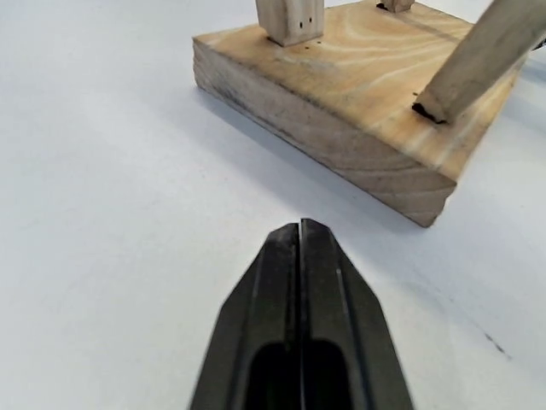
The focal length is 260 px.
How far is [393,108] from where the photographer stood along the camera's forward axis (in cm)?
11.6

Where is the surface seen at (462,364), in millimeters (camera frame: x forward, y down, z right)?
(81, 46, 55)

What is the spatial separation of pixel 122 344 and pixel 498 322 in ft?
0.403

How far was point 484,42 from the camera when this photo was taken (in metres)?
0.090

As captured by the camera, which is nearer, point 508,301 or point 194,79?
point 508,301

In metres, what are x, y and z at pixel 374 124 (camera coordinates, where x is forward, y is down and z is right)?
(0.108, -0.039, 0.036)

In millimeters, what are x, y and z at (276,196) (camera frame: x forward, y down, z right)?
(117, -10, -5)

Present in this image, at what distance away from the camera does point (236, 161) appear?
0.128 meters

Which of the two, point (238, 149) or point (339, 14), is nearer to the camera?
point (238, 149)

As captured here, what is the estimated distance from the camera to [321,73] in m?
0.131

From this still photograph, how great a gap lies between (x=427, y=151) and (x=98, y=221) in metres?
0.129

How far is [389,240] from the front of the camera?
10.8cm

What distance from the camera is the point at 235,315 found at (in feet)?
0.188

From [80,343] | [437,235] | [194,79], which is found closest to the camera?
[80,343]

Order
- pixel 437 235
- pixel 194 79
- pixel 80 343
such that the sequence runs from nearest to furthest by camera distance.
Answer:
pixel 80 343 → pixel 437 235 → pixel 194 79

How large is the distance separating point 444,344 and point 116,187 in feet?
0.448

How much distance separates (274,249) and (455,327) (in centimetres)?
6.8

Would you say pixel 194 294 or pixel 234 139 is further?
pixel 234 139

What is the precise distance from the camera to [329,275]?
0.063m

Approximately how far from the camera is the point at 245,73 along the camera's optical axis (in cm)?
13.2

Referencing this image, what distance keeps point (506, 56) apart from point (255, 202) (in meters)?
0.106

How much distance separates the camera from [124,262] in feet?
0.294

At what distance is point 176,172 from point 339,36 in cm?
14.3
